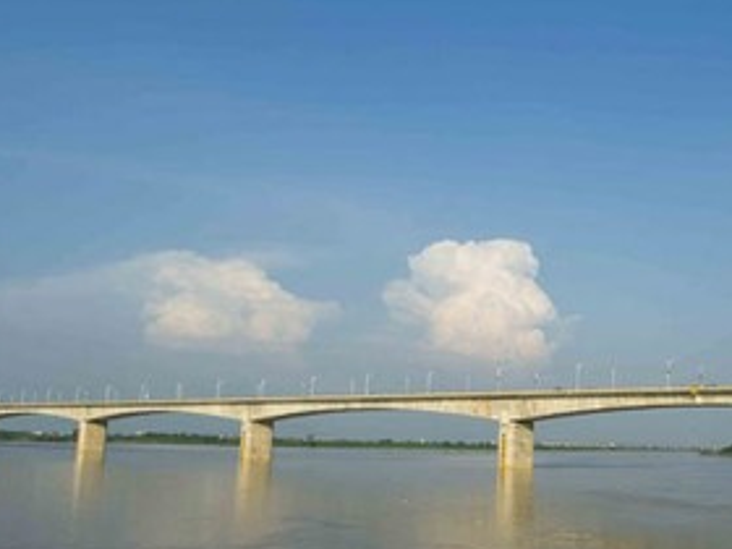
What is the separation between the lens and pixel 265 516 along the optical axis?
4902 cm

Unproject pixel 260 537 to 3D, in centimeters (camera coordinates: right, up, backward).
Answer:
(-385, -1011, -3920)

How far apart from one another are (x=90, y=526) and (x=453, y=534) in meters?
14.6

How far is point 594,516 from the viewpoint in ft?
168

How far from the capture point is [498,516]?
5026cm

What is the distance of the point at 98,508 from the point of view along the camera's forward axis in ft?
171

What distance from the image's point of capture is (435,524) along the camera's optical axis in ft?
150

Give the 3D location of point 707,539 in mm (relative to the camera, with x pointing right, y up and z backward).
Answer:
(13929, -10931, -38812)

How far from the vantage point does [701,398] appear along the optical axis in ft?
239

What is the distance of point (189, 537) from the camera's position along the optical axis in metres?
39.1

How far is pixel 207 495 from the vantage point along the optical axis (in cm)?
6355

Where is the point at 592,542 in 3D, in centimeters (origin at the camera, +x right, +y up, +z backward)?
(889, -1059, -3801)

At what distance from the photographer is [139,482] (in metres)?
77.1
